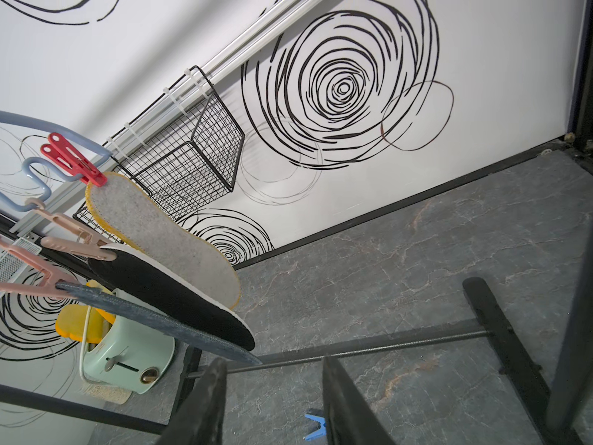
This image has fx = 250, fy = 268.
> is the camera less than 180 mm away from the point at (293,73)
no
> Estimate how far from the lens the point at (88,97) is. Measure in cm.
41.7 cm
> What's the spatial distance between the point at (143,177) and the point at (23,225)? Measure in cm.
42.7 cm
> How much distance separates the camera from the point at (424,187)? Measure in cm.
55.4 cm
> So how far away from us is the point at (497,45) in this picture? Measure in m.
0.404 m
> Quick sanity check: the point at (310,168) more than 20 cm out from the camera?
yes
